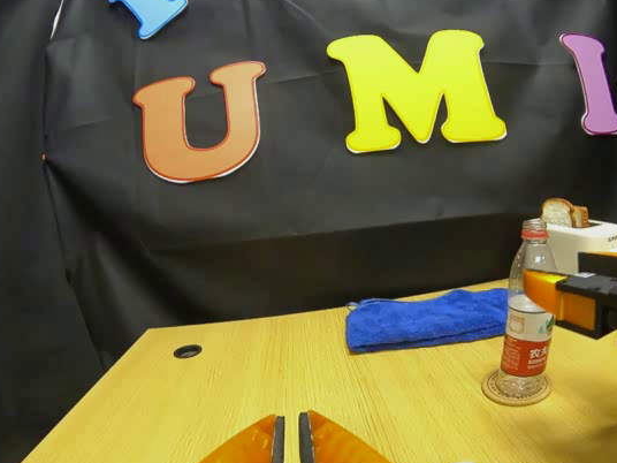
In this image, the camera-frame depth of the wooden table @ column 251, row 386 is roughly 463 mm.
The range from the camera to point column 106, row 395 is 436 mm.
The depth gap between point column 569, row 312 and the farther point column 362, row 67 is 463 mm.
